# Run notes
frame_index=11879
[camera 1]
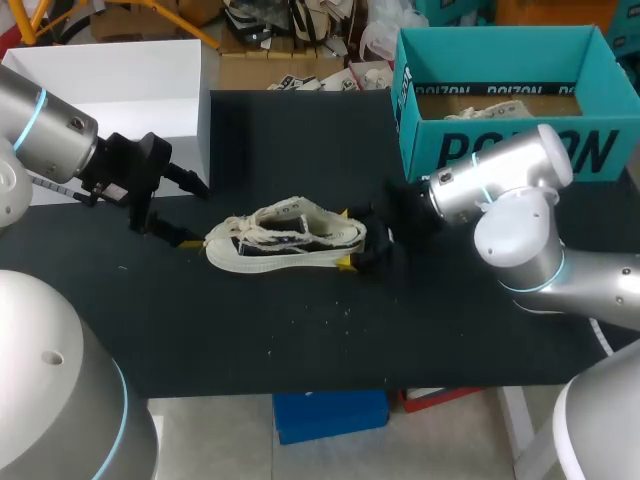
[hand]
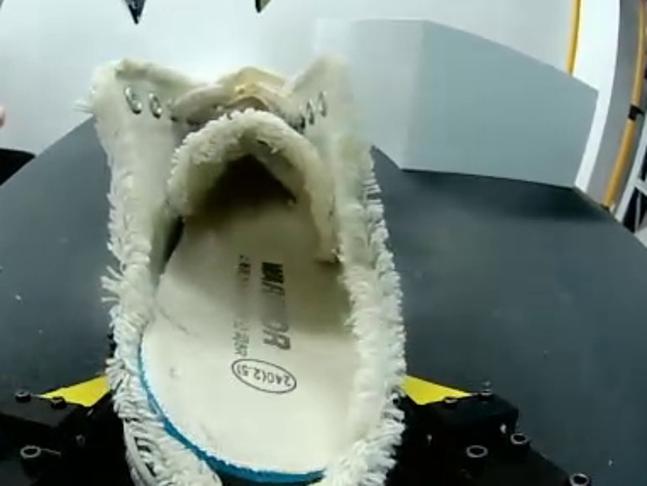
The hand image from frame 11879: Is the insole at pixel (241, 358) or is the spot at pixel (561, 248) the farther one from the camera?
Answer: the spot at pixel (561, 248)
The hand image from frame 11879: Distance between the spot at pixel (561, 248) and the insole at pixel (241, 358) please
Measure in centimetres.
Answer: ~27.4 cm
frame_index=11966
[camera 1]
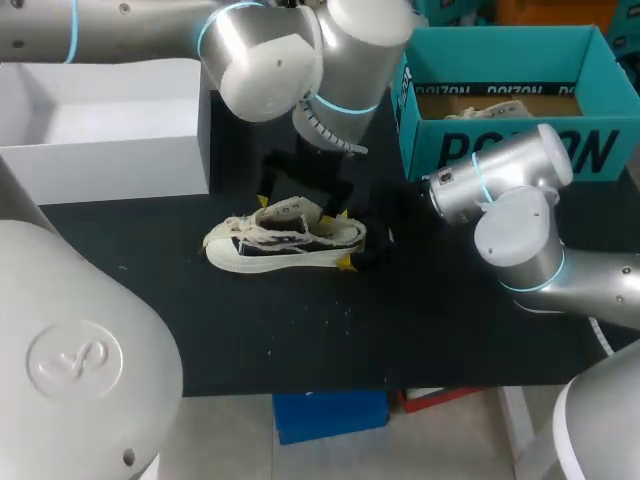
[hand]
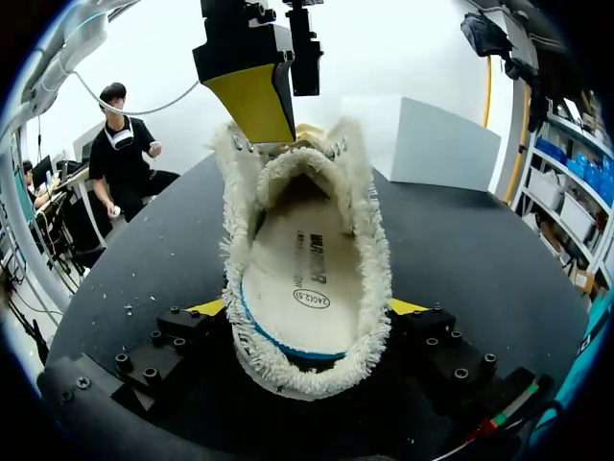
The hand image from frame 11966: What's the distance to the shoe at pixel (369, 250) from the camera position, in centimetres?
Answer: ~8.4 cm
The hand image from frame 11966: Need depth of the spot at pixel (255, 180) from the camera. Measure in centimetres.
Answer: ~12.5 cm
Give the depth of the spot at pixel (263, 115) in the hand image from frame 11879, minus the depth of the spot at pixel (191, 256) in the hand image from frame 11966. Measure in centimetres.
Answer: -4.4 cm
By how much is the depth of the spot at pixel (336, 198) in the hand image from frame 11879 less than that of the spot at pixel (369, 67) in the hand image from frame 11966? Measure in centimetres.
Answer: 90.7 cm
